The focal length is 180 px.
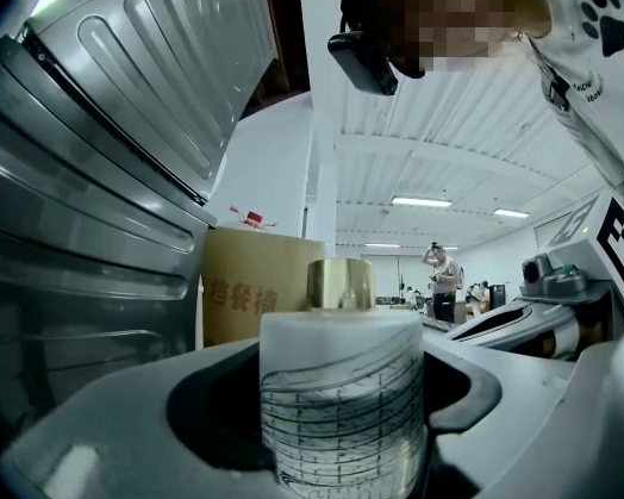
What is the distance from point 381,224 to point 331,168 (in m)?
2.905

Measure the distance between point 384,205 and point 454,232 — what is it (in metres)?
2.960

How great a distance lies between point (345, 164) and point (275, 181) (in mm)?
1759

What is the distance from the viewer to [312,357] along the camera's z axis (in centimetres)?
7.0

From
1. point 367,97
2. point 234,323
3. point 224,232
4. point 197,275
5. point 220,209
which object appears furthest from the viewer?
point 367,97

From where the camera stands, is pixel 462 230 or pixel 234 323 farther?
pixel 462 230

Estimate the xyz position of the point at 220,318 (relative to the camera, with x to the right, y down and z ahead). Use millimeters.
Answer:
(-309, 229, 560)

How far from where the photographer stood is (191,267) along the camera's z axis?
35.7 cm

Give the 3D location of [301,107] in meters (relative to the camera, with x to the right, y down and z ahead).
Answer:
(-0.131, -1.378, 1.502)

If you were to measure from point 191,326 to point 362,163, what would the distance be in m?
2.851

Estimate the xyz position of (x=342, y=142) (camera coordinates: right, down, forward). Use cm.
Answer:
(35.3, -134.6, 203.8)

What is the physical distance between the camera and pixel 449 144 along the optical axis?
5.927 ft

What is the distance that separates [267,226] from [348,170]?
8.156 feet

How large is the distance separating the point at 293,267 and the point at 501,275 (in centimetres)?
600.1

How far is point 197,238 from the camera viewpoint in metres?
0.374

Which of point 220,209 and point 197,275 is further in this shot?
point 220,209

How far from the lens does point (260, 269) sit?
1.911ft

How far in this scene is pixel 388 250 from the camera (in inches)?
213.00

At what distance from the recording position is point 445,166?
219.7 cm

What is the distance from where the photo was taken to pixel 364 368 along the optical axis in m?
0.067

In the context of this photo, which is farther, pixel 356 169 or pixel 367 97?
pixel 356 169

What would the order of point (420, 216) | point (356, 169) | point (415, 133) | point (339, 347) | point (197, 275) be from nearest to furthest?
point (339, 347) → point (197, 275) → point (415, 133) → point (356, 169) → point (420, 216)

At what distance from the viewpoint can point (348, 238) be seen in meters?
5.319
